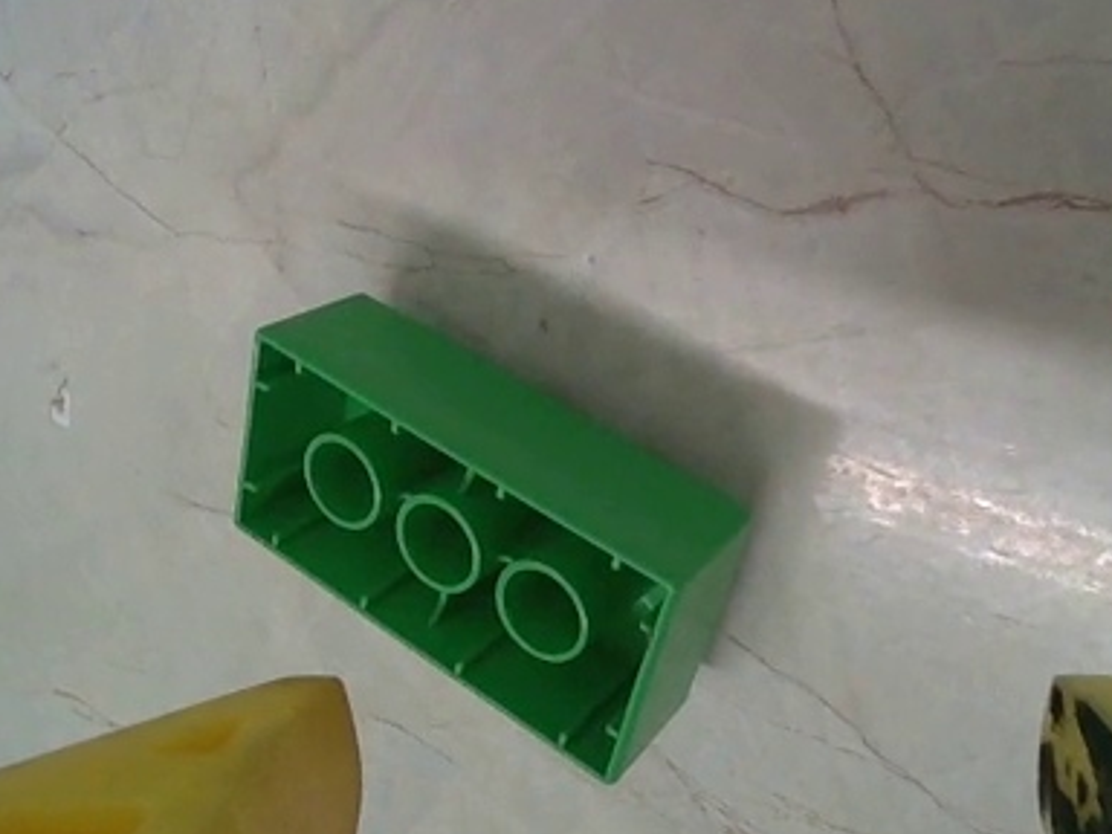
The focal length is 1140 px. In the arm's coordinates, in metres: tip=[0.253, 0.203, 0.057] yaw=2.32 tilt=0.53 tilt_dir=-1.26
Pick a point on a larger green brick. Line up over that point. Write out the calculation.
Larger green brick: pixel (490, 522)
Spot straight below the gripper: (881, 521)
Error right in the image ≈ -0.042 m
Error up in the image ≈ -0.002 m
Image right, in the arm's axes = (cos(yaw), sin(yaw)) = (cos(2.32), sin(2.32)) = (-0.681, 0.732)
Image up, in the arm's axes = (-sin(yaw), cos(yaw)) = (-0.732, -0.681)
Move = error right * image right + error up * image up = -0.042 * (-0.681, 0.732) + (-0.002) * (-0.732, -0.681) = (0.030, -0.029) m
New position = tip + move = (0.253, 0.203) + (0.030, -0.029) = (0.283, 0.174) m
Distance to move = sqrt(0.030^2 + (-0.029)^2) = 0.042 m
Already lined up (within 0.02 m)? 0.042 >= 0.02, so no
